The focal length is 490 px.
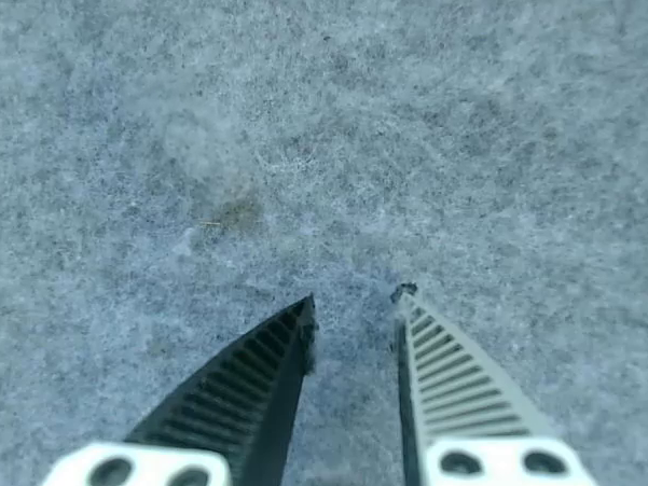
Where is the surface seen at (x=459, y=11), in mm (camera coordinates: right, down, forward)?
(37, -63, 131)

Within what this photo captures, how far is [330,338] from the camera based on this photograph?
5.24 inches

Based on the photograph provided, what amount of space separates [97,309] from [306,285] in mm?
65

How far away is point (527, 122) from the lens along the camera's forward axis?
0.12 meters

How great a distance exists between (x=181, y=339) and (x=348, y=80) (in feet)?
0.29

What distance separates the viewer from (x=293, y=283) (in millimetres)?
136

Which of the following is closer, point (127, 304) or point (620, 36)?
point (620, 36)

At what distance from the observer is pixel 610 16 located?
12.2 cm

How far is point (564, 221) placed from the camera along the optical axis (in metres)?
0.12

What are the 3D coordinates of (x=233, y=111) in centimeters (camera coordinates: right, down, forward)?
(-2.6, -3.8, 14.2)

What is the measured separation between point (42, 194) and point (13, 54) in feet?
0.16

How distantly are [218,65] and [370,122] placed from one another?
4.9 cm

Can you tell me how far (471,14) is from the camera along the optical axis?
0.13m

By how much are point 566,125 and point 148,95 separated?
119mm

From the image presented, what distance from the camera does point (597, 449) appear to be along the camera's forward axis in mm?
117

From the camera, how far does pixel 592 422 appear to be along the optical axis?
0.387ft

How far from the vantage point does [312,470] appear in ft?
0.43

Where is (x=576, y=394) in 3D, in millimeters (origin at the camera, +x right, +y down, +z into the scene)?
(62, 37, 119)

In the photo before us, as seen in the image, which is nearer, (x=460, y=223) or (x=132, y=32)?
(x=460, y=223)

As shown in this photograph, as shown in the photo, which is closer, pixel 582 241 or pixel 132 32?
pixel 582 241

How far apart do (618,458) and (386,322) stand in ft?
0.21
